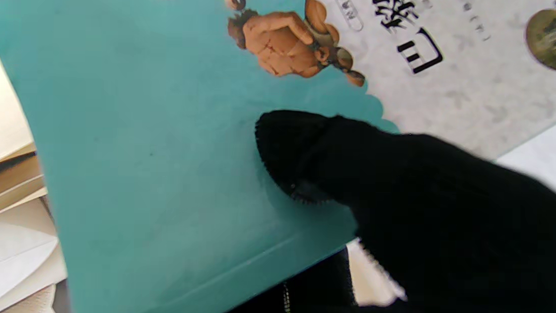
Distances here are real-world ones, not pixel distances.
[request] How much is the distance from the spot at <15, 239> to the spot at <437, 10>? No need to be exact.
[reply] Around 59 centimetres.
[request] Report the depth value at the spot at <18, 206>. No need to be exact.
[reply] Around 41 centimetres.
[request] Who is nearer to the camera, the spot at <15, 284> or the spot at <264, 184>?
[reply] The spot at <264, 184>.
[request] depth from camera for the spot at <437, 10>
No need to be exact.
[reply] Around 12 centimetres.
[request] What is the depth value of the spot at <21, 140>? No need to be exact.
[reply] Around 30 centimetres.
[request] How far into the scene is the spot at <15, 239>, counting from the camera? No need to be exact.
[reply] Around 41 centimetres.
